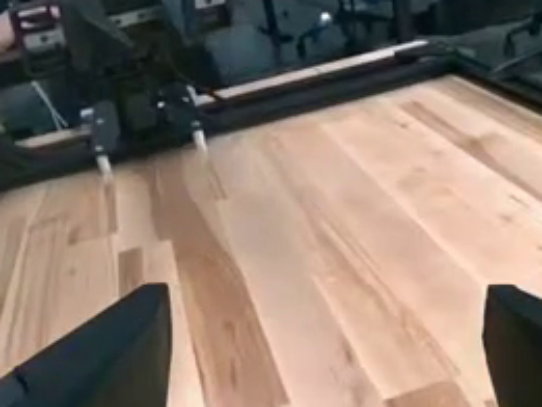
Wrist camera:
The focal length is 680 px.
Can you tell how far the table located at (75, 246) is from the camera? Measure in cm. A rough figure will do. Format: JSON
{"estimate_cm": 58}
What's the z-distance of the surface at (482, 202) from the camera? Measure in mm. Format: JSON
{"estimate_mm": 507}
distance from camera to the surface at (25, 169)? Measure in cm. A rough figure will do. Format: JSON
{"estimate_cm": 74}
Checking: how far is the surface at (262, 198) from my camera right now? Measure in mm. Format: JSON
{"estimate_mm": 587}
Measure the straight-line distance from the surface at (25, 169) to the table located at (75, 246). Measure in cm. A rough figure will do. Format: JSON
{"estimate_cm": 21}
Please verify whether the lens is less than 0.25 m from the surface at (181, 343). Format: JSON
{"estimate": false}
